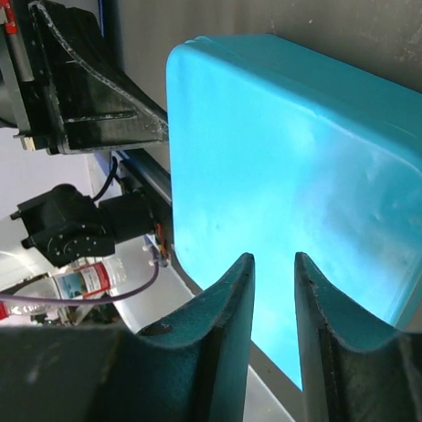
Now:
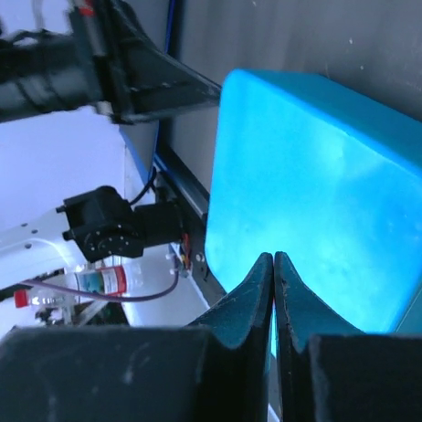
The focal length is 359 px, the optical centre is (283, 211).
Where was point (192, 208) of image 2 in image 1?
[160, 196]
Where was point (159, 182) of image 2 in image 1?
[122, 172]
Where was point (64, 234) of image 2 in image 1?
[23, 242]
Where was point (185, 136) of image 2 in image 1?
hidden
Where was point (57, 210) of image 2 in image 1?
[11, 217]
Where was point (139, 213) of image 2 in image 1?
[104, 209]
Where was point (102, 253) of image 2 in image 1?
[69, 257]
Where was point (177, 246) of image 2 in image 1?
[152, 236]
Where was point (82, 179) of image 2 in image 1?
[43, 178]
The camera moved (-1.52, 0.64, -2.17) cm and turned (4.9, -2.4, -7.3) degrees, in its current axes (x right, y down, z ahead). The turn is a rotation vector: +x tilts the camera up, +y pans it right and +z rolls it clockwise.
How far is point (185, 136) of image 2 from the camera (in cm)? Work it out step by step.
In image 1: hidden, so can't triangulate
Estimated depth ≈ 50.0 cm
